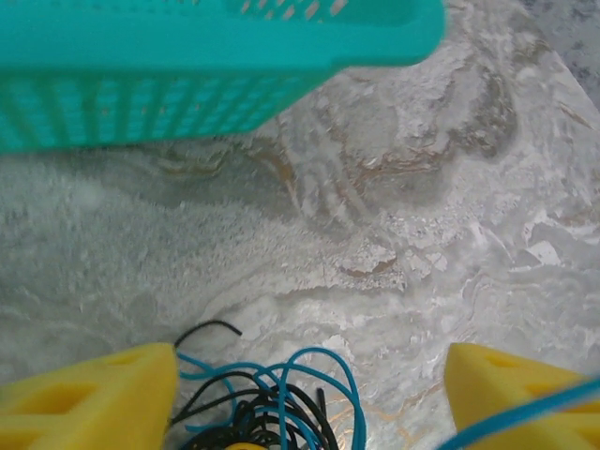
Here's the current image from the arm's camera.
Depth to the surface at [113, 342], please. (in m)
0.147 metres.
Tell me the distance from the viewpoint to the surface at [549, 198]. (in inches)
12.1 inches.
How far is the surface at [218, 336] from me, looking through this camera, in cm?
16.4 centimetres.
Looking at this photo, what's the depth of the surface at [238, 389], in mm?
160 millimetres.
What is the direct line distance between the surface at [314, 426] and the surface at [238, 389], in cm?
3.6 centimetres.
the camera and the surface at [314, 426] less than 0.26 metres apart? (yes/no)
Yes.
